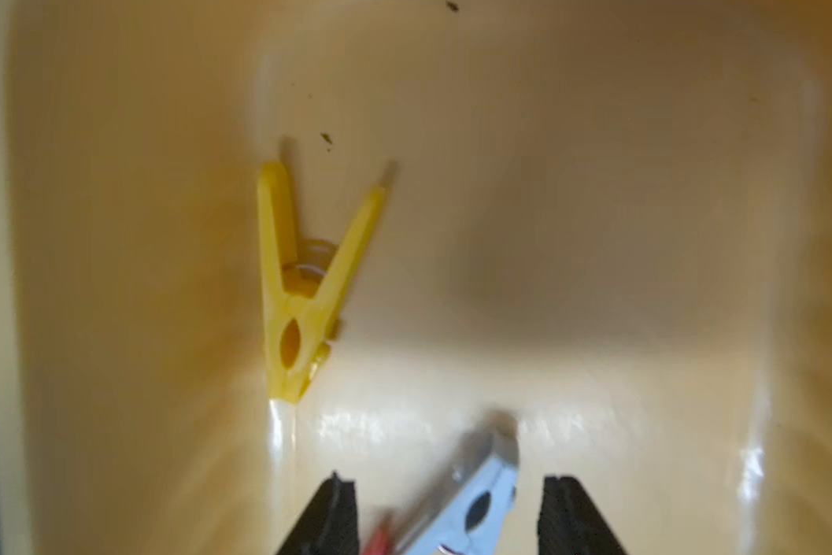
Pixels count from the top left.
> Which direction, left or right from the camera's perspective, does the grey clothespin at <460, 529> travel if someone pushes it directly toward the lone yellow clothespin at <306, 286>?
Left
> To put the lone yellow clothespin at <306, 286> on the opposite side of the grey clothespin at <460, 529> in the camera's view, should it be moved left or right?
Right
